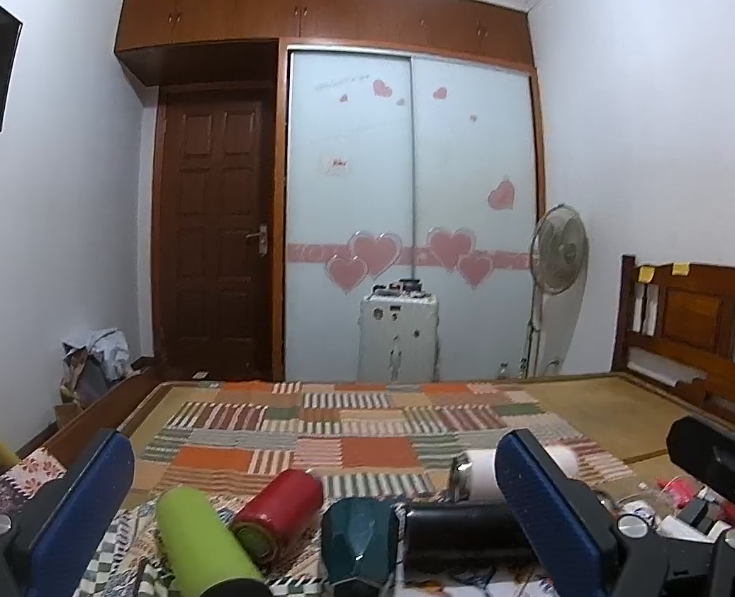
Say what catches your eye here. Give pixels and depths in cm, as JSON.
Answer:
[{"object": "long black flask", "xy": [464, 536], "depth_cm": 33.7}, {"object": "red cup", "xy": [281, 511], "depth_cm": 36.7}, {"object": "green cup", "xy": [212, 561], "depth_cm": 26.5}, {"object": "patchwork bedspread", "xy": [351, 433], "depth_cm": 112.8}, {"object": "white cup", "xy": [482, 476], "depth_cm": 40.4}, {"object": "dark teal faceted cup", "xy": [361, 550], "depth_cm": 30.4}]

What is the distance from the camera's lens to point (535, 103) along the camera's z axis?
7.858 feet

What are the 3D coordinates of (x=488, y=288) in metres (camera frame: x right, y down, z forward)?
(0.707, -0.057, 2.473)

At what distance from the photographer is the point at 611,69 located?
165.6cm

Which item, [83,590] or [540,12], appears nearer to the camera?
[83,590]

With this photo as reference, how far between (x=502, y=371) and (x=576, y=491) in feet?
8.502

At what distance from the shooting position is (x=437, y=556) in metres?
0.336

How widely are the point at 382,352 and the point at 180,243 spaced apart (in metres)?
1.653

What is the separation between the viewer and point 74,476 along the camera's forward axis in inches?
3.00

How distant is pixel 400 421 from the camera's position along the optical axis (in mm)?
1222

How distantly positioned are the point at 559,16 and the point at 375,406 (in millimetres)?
2363

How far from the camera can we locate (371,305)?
203.3cm

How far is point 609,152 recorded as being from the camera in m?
1.796

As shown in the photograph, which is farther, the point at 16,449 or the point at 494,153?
the point at 494,153

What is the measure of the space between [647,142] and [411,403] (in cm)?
148.3

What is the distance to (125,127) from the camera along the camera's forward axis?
7.671 ft

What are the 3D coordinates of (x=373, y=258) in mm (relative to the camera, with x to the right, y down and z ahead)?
(36, -219, 2379)

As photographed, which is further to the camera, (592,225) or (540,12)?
(540,12)
